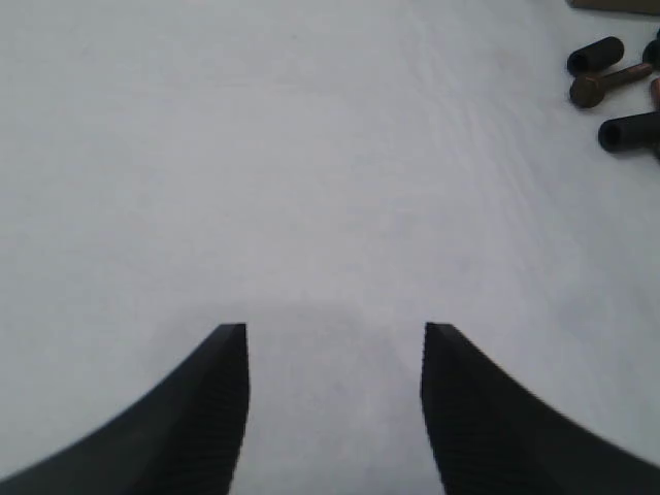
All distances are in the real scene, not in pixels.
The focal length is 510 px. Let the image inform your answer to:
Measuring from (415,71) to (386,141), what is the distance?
0.215ft

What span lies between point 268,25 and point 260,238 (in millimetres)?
158

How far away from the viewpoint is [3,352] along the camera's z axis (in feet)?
0.589

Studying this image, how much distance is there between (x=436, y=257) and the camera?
0.229 meters

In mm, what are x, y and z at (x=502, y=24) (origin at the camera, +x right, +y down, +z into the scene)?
(117, -137, 350)

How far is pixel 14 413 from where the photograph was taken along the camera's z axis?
0.169 m

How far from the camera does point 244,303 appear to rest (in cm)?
20.3

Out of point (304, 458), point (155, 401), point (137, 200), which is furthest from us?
point (137, 200)

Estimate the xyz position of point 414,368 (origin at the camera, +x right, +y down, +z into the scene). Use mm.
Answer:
(32, 55, 197)

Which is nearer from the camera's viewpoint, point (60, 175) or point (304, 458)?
point (304, 458)

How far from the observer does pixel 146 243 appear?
0.698 feet

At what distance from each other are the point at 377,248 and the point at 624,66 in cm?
23.7

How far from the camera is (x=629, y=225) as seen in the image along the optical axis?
0.258 meters

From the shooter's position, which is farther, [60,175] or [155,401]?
[60,175]

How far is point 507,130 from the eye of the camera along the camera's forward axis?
28.8 cm

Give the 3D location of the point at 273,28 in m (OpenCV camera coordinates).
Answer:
(-0.035, -0.121, 0.313)

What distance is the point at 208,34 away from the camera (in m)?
0.300

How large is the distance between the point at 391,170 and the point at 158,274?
122mm

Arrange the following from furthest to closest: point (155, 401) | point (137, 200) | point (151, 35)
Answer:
point (151, 35)
point (137, 200)
point (155, 401)

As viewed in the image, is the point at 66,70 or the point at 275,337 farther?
the point at 66,70

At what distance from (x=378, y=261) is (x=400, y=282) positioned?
13mm

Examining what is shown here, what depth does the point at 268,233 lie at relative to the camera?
8.83 inches

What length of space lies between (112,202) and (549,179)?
0.214 metres
